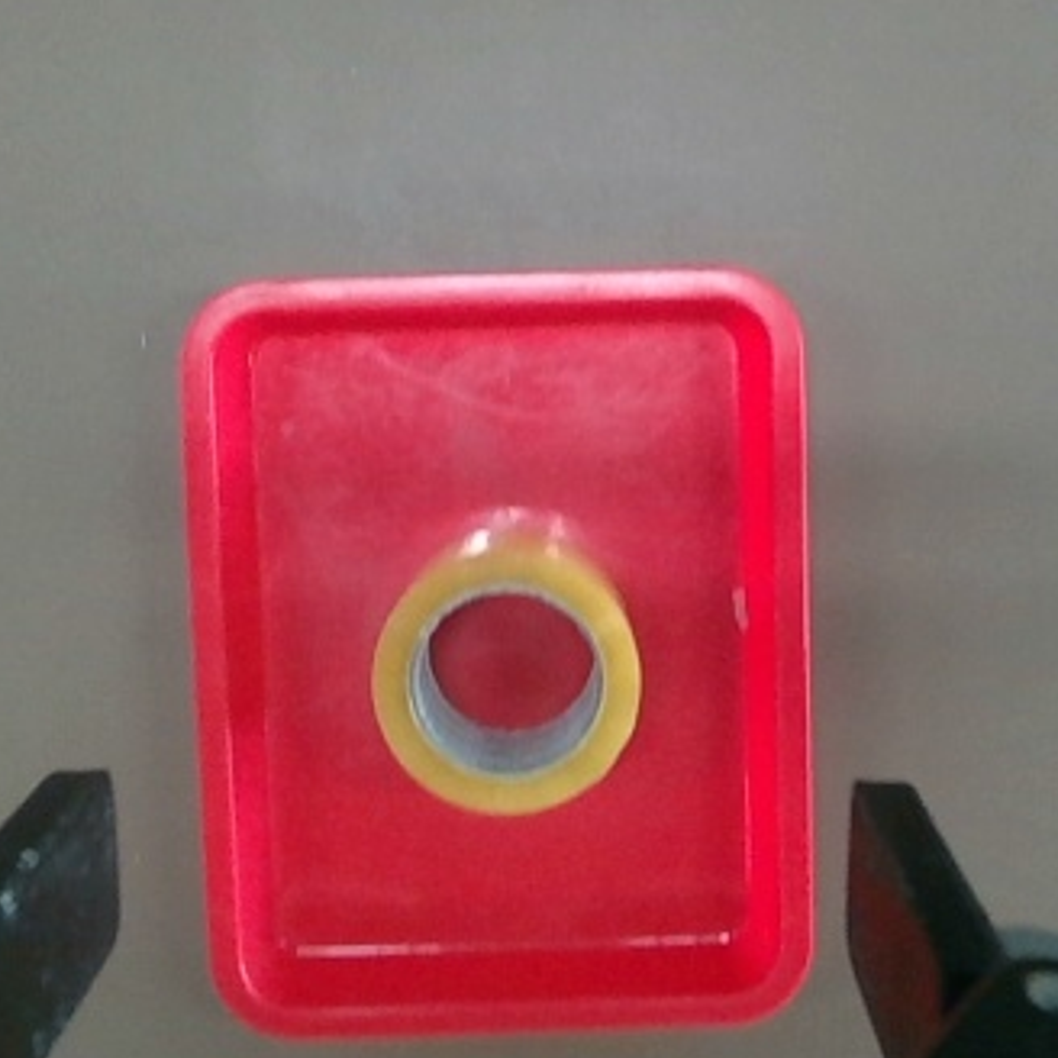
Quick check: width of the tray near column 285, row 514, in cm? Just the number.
26.9
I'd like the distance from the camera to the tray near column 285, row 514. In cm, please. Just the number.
56.4
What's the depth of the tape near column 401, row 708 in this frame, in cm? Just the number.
52.0
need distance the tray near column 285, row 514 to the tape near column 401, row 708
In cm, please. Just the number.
10.5
